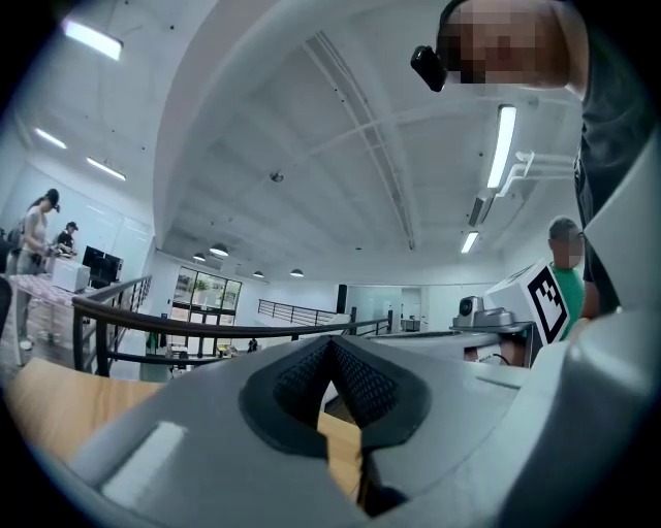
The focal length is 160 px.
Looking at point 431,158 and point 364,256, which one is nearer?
point 431,158

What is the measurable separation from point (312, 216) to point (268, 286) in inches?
181.89

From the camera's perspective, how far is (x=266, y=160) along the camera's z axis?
2.526 meters

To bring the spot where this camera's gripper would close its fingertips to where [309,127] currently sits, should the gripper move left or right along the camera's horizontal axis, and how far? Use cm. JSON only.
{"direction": "left", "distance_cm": 31.4}

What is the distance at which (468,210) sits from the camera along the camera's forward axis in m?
2.847

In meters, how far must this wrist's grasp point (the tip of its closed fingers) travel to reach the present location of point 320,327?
1.792

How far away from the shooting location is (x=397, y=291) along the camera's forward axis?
19.312 feet

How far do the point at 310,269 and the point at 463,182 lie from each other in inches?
238.53

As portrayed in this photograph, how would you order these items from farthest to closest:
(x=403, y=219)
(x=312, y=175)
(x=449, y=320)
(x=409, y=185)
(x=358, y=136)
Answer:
(x=449, y=320), (x=403, y=219), (x=312, y=175), (x=409, y=185), (x=358, y=136)

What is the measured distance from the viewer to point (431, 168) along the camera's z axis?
2.144 meters

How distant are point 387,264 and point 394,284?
754 millimetres

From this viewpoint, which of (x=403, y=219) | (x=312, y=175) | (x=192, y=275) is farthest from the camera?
(x=192, y=275)

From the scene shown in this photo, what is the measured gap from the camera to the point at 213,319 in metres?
6.257

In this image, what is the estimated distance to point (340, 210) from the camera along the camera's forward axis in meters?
3.913

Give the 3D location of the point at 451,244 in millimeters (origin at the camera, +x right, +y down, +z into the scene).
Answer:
(4149, -527, 4532)

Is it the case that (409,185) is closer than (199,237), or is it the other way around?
(409,185)

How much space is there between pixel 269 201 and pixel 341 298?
475.8 centimetres

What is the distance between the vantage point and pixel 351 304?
6.490m

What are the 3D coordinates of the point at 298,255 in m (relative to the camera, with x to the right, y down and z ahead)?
(-1.478, -0.243, 7.309)

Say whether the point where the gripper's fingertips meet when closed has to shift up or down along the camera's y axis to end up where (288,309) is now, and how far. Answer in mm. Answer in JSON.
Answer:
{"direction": "down", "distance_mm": 2168}

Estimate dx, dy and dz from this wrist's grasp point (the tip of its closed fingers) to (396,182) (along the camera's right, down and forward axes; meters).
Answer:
(1.098, -1.372, 2.239)

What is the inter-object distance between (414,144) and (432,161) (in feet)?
1.496

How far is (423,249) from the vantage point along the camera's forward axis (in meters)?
5.005

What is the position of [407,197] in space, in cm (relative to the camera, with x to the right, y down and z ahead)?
(149.3, -121.9, 272.2)

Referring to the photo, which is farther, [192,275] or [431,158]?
[192,275]

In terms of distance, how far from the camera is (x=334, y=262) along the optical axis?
6531 millimetres

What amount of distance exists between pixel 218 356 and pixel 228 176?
7928 mm
